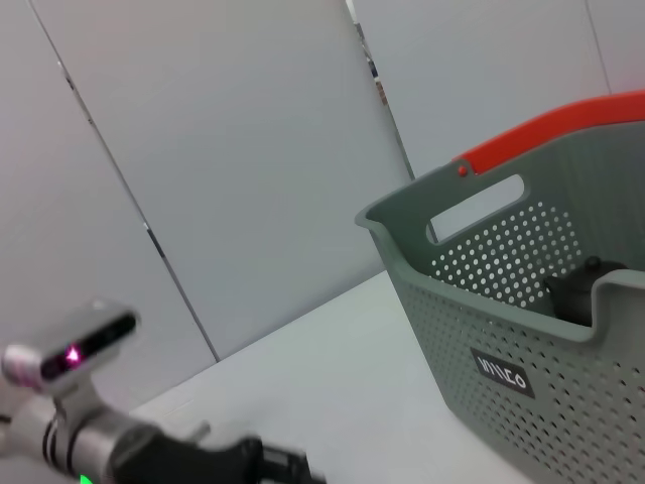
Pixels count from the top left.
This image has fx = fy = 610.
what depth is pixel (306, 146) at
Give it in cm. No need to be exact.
Approx. 88 centimetres.
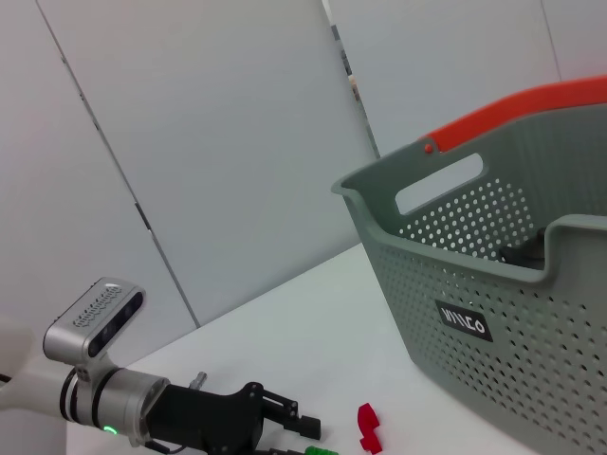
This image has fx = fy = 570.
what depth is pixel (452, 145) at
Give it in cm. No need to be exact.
Approx. 59 centimetres.
